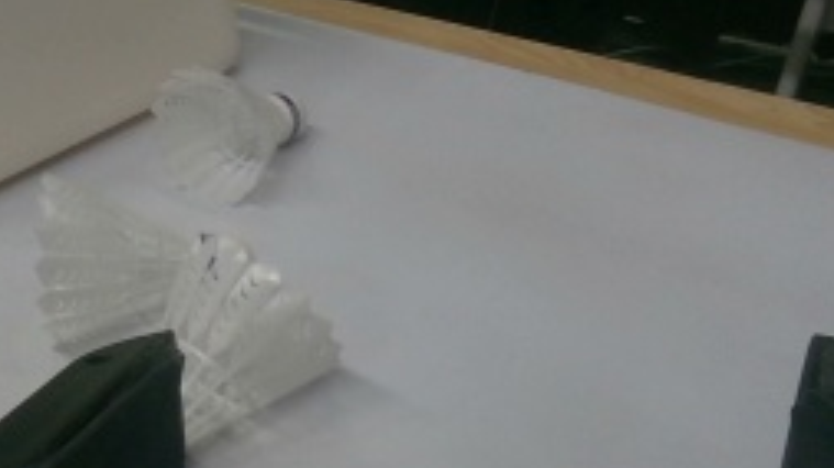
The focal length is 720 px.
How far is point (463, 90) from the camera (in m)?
0.437
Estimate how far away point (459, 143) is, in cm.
38.9
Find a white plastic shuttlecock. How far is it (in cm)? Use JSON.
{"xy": [136, 278], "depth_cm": 26.4}
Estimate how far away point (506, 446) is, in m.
0.236
